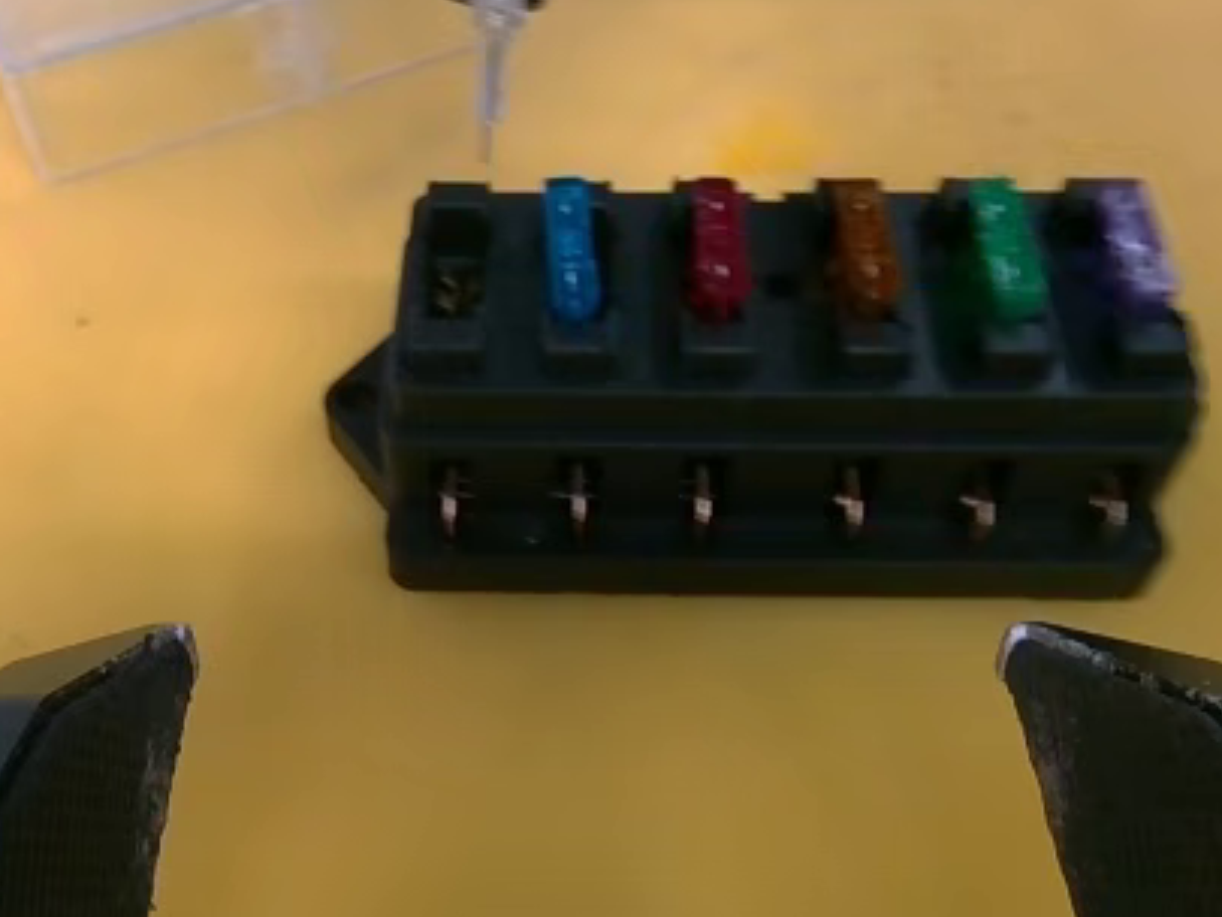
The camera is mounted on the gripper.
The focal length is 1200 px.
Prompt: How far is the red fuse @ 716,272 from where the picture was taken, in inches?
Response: About 5.5 inches.

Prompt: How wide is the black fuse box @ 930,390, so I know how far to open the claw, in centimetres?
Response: It's about 5.0 centimetres across.

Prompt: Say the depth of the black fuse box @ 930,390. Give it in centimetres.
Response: 13.7 centimetres, roughly.

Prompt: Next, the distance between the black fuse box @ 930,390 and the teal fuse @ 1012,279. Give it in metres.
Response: That's roughly 0.016 metres.

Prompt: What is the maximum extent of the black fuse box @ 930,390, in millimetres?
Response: My estimate is 106 millimetres.

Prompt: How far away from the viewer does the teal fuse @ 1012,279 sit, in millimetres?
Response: The depth is 138 millimetres.

